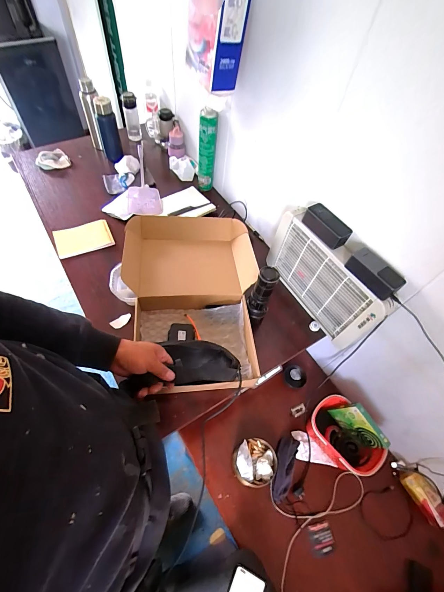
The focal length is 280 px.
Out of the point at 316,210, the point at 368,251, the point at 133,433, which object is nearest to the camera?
the point at 133,433

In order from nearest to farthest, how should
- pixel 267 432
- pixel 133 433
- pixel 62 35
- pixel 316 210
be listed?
1. pixel 133 433
2. pixel 316 210
3. pixel 267 432
4. pixel 62 35

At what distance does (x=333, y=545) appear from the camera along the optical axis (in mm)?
798

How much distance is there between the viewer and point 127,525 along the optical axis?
0.912 ft

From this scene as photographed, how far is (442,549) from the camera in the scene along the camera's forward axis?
807mm

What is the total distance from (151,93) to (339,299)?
3.978ft

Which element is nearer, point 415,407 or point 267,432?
point 415,407

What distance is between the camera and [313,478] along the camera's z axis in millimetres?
889

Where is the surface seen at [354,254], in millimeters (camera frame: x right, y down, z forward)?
(326, -101, 714)

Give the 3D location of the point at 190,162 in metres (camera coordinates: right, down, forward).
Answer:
(-0.146, -0.609, 1.310)

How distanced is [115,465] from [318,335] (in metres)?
0.739

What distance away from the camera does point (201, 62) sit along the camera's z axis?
0.815 metres

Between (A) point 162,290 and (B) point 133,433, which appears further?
(A) point 162,290

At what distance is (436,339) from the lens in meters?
0.668

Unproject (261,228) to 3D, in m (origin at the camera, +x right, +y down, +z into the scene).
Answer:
(0.160, -0.272, 1.162)

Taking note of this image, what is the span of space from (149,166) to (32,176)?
51.7 centimetres

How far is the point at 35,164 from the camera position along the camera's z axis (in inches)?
47.59

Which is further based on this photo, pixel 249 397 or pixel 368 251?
pixel 249 397

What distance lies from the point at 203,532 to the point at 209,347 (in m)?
0.970

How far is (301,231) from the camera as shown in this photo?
85.1 centimetres

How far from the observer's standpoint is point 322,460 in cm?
92.1

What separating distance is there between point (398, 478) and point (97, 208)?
4.635ft

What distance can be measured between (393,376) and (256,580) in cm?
64.9
